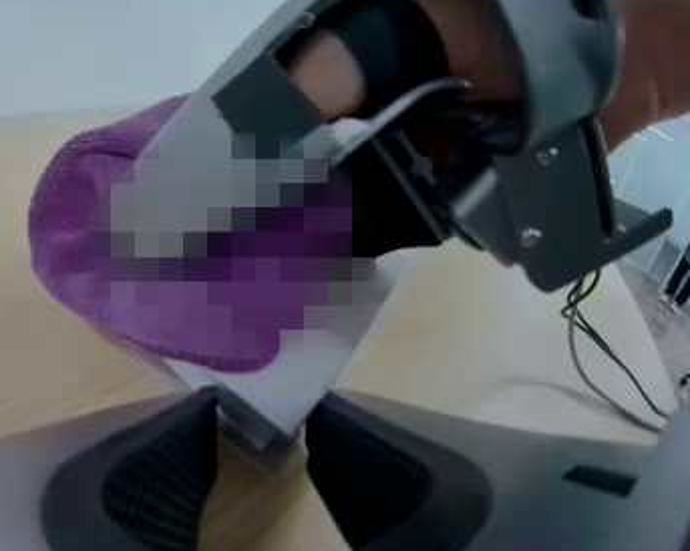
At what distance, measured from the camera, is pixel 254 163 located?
75 millimetres

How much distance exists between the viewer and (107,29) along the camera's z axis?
39.0cm

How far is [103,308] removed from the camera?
84mm

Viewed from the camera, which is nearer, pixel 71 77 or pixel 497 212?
pixel 497 212

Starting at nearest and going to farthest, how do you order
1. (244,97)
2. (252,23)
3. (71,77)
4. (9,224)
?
(244,97) → (9,224) → (71,77) → (252,23)

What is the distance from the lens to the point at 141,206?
78 millimetres

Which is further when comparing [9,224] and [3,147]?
[3,147]

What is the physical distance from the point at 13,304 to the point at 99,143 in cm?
10.4

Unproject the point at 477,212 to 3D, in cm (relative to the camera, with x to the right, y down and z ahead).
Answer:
(4.7, -2.1, 10.6)

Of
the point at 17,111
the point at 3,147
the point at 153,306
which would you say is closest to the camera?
the point at 153,306

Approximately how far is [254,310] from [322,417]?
0.043 m

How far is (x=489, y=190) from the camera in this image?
0.101m

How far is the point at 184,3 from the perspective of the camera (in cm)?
49.5

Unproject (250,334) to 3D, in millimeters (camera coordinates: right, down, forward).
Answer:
(-31, 21, 100)

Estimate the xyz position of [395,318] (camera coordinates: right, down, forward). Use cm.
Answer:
(3.3, 2.8, 20.4)

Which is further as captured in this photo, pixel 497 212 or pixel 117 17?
pixel 117 17

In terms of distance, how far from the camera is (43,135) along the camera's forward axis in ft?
0.912

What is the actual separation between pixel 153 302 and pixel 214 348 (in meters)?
0.026

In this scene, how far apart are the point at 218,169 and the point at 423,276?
0.698 ft

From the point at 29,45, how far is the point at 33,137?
0.287m

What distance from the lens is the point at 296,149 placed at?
0.075 metres

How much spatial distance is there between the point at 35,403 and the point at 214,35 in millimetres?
912

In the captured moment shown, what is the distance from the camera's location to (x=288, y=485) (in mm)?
99
